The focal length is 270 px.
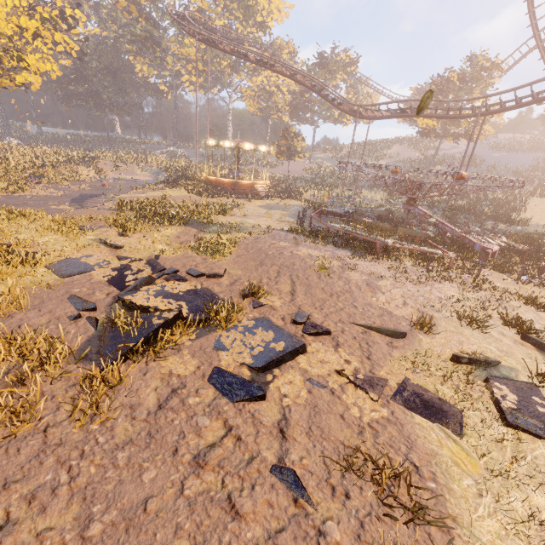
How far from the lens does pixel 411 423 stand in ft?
15.7

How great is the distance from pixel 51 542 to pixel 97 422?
137cm

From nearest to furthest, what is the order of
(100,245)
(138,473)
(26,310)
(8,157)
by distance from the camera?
(138,473) → (26,310) → (100,245) → (8,157)

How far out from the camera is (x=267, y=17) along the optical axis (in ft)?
179

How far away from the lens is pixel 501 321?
28.1 feet

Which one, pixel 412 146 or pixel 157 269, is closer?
pixel 157 269

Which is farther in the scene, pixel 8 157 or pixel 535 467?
pixel 8 157

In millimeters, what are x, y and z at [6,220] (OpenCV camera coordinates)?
(-10803, -2092, 11062)

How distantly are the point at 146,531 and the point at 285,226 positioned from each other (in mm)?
15749

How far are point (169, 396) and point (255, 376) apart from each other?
161 centimetres

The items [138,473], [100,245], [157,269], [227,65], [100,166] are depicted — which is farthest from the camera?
[227,65]

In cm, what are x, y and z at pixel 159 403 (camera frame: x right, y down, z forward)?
(-192, 222, 462)

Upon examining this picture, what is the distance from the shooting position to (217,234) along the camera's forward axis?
13.8m

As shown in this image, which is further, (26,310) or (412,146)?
(412,146)

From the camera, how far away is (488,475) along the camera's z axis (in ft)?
13.4

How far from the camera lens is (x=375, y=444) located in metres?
4.35

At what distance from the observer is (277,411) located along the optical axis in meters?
4.71

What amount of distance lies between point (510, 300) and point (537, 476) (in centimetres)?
716

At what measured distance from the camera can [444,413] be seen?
4.97 m

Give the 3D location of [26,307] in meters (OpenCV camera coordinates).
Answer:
(-6.06, 0.87, 6.73)

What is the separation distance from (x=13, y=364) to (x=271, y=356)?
4.82 meters

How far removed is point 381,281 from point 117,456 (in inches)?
288

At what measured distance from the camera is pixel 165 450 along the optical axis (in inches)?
154
